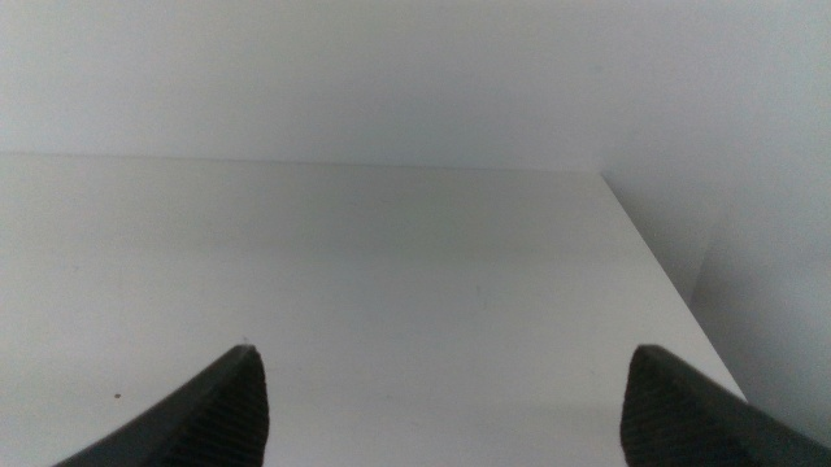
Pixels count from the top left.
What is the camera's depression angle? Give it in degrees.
28°
